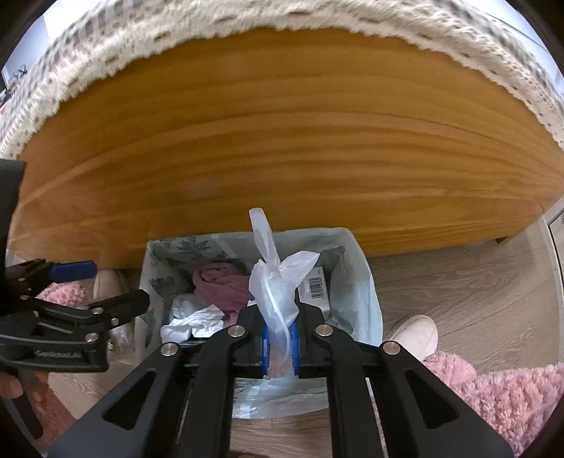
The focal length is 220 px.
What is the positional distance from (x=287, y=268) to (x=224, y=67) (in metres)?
0.107

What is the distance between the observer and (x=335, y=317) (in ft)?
0.851

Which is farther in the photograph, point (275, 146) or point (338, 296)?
point (338, 296)

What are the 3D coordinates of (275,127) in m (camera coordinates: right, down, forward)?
(-0.003, -0.064, 0.120)

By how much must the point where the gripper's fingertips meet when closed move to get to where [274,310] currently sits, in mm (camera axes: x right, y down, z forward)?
(-4, -4, -40)

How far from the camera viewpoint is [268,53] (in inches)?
3.00

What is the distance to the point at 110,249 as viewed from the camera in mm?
283

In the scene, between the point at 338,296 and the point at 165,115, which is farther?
the point at 338,296

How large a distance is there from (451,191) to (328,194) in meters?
0.144

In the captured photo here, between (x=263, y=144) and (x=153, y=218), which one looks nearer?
(x=263, y=144)

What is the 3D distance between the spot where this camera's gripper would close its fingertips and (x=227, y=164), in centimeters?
9.5

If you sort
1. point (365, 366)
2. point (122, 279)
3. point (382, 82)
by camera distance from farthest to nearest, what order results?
point (122, 279)
point (382, 82)
point (365, 366)

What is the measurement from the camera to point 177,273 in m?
0.295

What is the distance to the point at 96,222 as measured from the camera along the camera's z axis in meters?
0.201

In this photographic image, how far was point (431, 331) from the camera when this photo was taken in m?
0.296

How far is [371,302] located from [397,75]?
18.4 centimetres

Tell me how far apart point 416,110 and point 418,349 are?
368 mm

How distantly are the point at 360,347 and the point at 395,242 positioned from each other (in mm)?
271

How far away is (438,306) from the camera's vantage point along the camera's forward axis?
1.172ft

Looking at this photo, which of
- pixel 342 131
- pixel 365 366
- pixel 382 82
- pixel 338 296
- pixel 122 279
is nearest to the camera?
pixel 365 366

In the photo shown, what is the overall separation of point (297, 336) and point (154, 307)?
0.236 m

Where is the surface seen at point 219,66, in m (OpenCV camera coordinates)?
(-0.030, -0.082, 0.080)

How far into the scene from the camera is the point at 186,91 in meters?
0.091

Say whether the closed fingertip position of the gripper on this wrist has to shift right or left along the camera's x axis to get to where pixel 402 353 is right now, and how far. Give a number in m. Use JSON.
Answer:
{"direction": "right", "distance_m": 0.041}

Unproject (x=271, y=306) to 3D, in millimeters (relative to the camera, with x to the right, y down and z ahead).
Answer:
(-4, 31, 90)

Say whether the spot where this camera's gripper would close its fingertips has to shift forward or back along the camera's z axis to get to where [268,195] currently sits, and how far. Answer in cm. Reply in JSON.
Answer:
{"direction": "forward", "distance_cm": 5.3}

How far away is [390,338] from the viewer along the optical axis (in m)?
0.327
